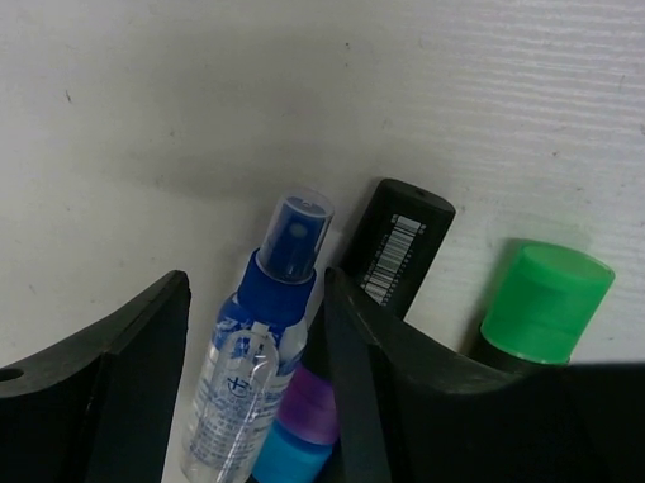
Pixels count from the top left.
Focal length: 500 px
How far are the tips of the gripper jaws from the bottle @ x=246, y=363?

34 mm

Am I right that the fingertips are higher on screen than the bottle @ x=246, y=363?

yes

